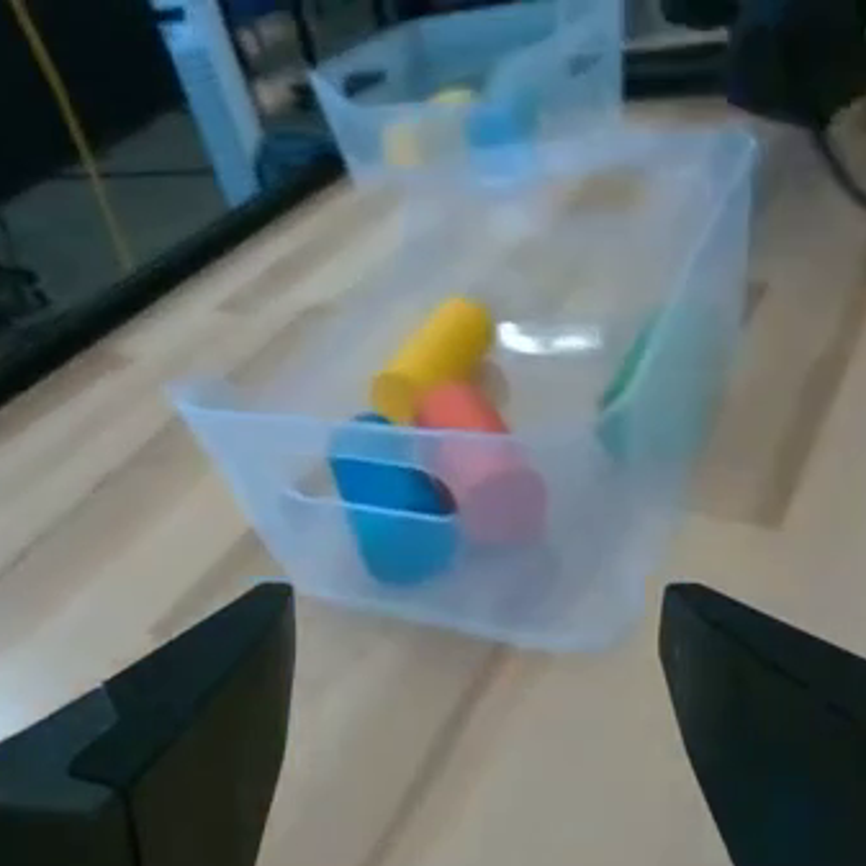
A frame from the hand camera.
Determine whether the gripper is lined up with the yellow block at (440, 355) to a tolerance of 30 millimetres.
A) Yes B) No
A
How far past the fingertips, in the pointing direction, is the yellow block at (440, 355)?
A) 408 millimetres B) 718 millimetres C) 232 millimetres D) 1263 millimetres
C
